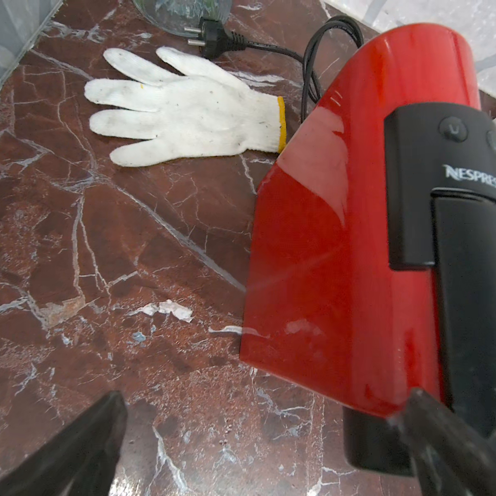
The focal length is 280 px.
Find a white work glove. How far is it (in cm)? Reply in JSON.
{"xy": [199, 114], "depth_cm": 30.7}
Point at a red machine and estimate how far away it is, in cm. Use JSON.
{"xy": [386, 302], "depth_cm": 11.3}
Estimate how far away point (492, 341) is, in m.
0.10
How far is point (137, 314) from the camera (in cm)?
25.1
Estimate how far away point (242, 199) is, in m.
0.31
